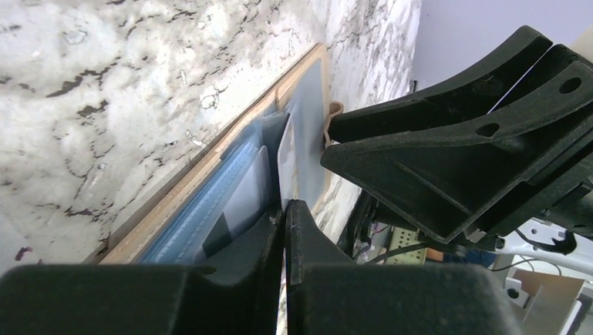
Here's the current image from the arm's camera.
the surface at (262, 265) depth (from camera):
77 millimeters
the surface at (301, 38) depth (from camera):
155 millimeters
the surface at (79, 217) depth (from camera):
74 millimeters
